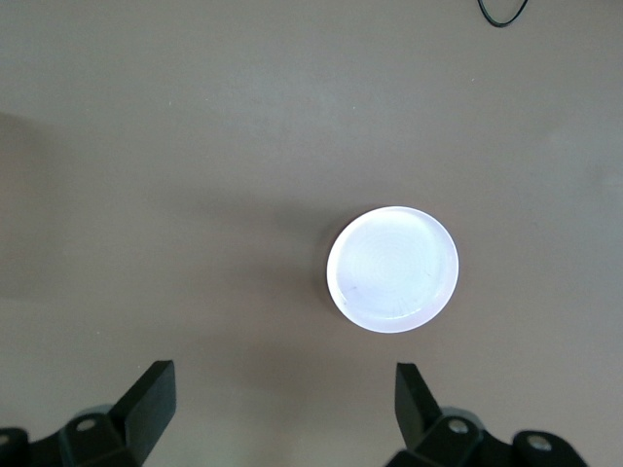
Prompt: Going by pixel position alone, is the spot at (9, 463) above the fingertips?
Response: No.

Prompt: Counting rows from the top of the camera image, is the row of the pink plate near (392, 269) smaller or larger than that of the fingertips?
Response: The row number is smaller for the pink plate near (392, 269).

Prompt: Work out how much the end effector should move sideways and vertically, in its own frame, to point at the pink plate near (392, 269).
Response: It's 12.7 cm to the right and 3.3 cm down.

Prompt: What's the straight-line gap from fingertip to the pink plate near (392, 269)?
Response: Looks like 39.3 cm.

